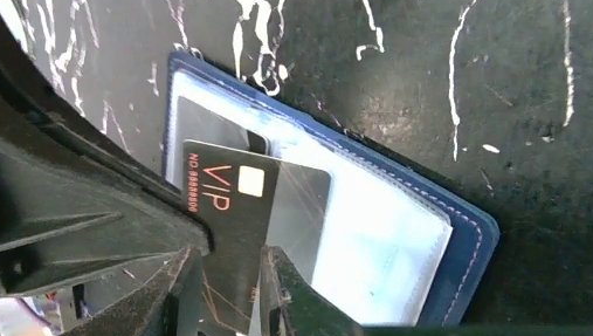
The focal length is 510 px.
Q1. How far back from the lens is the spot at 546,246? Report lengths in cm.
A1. Approximately 13.3cm.

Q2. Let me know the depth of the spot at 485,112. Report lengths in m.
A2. Approximately 0.138m.

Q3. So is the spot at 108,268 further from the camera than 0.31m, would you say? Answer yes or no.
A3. No.

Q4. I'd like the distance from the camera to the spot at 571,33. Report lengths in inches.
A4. Approximately 4.8in.

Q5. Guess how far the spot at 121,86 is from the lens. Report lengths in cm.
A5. Approximately 27.6cm.

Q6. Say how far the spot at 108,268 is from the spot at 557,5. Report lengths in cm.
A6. Approximately 16.5cm.

